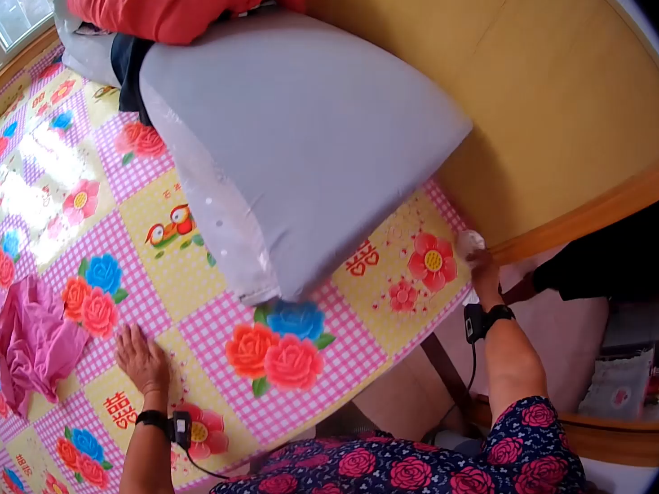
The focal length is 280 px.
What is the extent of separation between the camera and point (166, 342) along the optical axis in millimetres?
442

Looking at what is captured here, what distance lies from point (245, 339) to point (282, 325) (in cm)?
7.6

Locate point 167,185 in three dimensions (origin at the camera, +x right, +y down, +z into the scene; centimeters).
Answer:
(-35.3, -14.0, 52.4)

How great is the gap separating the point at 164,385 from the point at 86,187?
0.521m

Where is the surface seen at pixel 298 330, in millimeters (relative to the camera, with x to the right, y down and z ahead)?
(-57, 157, 501)

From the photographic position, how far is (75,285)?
0.421 meters

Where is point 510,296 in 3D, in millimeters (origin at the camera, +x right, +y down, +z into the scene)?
(1066, 274, 1342)

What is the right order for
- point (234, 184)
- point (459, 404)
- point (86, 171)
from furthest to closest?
1. point (459, 404)
2. point (86, 171)
3. point (234, 184)

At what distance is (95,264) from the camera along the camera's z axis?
0.444 meters

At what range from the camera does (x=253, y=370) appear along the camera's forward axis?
0.465 m

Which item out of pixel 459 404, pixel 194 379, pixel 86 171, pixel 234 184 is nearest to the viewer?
pixel 234 184

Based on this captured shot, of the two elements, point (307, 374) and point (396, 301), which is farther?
point (396, 301)

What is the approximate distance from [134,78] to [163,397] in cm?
67.5

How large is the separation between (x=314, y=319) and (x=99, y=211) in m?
0.555

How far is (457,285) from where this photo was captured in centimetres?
59.2

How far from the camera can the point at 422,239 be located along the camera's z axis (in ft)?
1.979

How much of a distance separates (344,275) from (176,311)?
339mm

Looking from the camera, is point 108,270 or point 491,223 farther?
point 491,223

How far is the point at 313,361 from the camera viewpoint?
19.32 inches

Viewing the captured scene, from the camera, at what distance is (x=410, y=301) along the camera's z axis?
0.561 metres

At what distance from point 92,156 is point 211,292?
0.530m

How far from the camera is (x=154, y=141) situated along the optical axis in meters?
0.555

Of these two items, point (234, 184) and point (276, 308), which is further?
point (276, 308)
